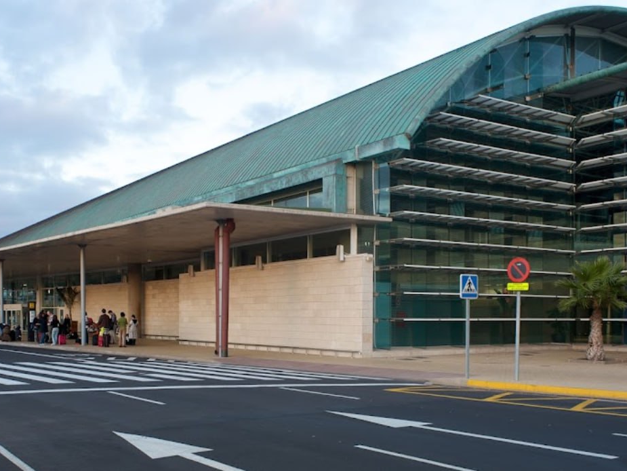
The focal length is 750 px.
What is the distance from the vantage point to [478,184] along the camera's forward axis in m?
31.3

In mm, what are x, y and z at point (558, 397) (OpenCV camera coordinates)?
(5250, 3459, 16105)

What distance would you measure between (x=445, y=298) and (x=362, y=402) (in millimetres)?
15721

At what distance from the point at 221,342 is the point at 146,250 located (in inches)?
567

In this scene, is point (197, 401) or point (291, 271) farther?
point (291, 271)

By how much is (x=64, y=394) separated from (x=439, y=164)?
59.5 feet

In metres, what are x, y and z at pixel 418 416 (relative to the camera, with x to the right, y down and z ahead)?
(1.77, 3.05, 12.72)

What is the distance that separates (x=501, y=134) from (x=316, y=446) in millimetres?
24430

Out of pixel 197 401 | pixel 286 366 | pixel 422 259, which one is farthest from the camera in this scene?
pixel 422 259

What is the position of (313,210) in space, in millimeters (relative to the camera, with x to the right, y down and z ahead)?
(0, -879, 26766)

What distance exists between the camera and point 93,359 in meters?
27.9

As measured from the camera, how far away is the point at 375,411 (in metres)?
13.2

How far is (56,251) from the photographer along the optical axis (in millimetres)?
42294

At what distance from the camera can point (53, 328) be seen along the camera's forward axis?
39.2 m

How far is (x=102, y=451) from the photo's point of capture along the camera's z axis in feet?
31.3

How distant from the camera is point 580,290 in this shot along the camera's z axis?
26101 mm

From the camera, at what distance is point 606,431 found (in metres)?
11.3

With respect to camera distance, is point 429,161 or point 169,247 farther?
point 169,247

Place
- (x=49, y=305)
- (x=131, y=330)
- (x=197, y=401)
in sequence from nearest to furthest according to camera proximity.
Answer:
(x=197, y=401) → (x=131, y=330) → (x=49, y=305)

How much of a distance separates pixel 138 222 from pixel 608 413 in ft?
64.5

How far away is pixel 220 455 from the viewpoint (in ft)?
30.5

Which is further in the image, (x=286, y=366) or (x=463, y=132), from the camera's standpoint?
(x=463, y=132)

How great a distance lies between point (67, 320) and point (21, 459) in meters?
36.9
